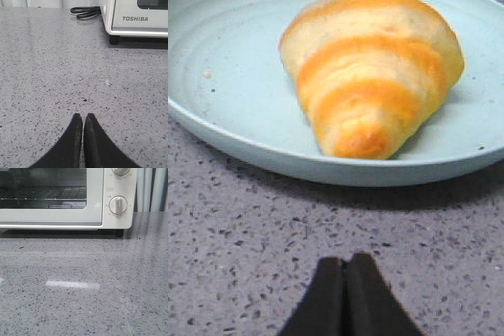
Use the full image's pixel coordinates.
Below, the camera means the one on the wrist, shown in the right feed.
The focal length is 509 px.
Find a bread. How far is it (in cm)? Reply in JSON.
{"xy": [370, 62], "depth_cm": 20.5}
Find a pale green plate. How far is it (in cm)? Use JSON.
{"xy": [203, 52], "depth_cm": 26.7}
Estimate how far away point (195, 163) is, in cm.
20.6
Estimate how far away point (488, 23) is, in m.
0.296
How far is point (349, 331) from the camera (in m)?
0.089
